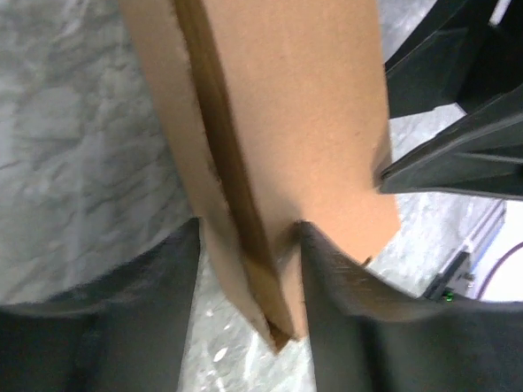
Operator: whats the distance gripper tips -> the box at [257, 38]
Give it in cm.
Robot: 7.0 centimetres
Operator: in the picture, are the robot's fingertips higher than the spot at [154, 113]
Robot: no
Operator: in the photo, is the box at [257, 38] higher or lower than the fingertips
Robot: higher
